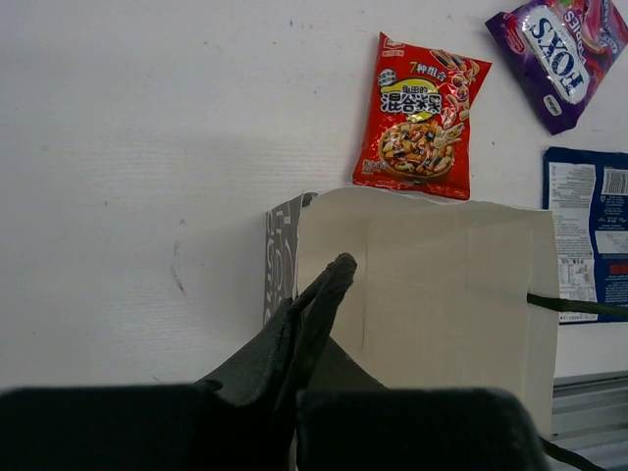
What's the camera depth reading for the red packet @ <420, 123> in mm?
Approx. 335 mm.
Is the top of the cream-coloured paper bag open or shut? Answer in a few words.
Wide open
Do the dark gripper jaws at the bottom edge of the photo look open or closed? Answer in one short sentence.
The gripper looks closed, or nearly so, with its dark jaws side by side.
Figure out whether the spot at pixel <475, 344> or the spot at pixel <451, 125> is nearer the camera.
The spot at pixel <475, 344>.
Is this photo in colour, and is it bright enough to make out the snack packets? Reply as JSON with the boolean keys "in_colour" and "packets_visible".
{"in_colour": true, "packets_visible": true}
